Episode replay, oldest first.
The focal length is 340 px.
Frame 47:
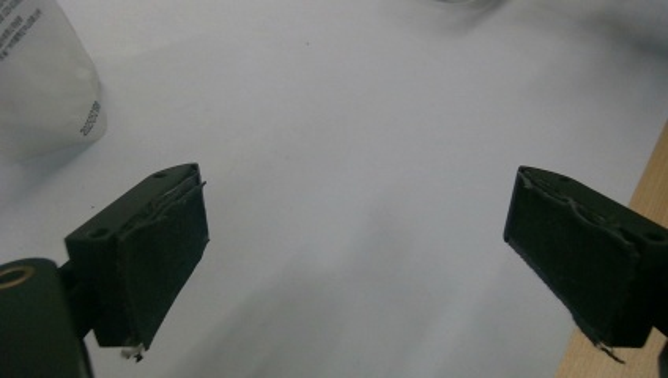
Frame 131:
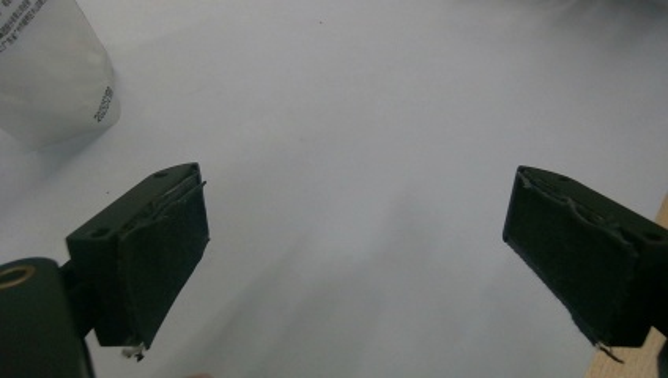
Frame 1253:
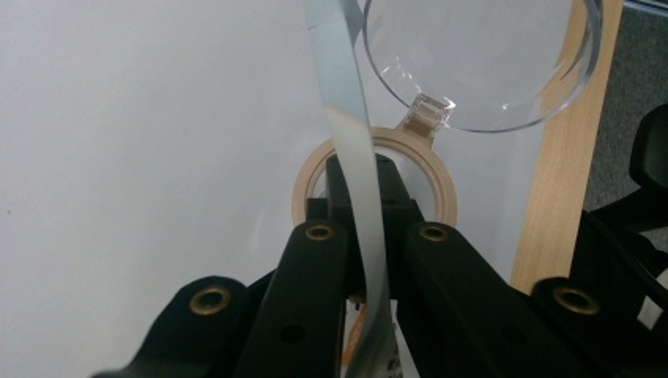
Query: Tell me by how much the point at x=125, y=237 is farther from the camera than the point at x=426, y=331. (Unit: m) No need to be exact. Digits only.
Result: 0.19
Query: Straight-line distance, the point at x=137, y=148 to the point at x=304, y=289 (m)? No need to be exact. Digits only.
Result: 0.26
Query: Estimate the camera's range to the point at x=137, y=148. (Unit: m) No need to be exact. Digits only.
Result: 0.27
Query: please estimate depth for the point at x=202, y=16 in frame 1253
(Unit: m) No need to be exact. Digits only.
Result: 0.29
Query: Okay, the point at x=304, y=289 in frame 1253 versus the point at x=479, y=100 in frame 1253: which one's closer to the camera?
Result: point at x=304, y=289 in frame 1253
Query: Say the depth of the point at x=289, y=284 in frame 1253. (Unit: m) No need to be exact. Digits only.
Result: 0.06
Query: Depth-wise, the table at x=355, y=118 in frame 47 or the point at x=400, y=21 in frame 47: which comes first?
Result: table at x=355, y=118 in frame 47
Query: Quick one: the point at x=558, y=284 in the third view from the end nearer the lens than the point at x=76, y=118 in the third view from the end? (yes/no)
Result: Yes
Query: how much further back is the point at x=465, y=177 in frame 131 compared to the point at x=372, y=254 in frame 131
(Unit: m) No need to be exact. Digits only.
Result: 0.03
